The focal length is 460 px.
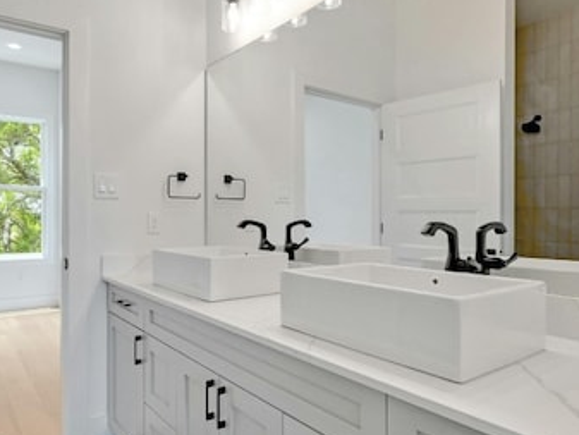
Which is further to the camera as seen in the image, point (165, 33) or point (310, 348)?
point (165, 33)

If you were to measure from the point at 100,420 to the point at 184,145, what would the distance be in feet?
4.75

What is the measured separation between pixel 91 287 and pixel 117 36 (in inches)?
48.9

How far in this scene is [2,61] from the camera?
4855 millimetres

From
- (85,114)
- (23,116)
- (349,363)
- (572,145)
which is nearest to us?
(349,363)

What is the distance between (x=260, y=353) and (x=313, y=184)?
90cm

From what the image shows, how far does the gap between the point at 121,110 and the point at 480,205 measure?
1675mm

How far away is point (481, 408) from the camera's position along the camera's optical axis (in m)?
0.76

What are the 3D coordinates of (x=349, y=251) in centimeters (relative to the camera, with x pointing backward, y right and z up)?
(-174, 21, -13)

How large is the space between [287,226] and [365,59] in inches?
28.6

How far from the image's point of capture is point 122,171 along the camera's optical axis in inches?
86.5

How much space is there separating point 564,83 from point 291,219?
3.56 feet

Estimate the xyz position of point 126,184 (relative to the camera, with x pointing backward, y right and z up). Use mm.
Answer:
(-2207, -827, 164)

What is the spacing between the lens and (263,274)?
67.3 inches

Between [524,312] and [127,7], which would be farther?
[127,7]

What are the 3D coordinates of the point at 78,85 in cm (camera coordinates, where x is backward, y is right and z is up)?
(-205, -100, 62)

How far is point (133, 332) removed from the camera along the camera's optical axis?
1.86m

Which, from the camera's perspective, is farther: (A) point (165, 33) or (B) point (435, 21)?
(A) point (165, 33)

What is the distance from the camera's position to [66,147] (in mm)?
2041

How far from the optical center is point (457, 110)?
145 cm

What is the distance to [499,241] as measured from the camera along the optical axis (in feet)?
4.39

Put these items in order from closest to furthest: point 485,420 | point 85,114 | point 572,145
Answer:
point 485,420 < point 572,145 < point 85,114

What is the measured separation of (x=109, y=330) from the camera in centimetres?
212
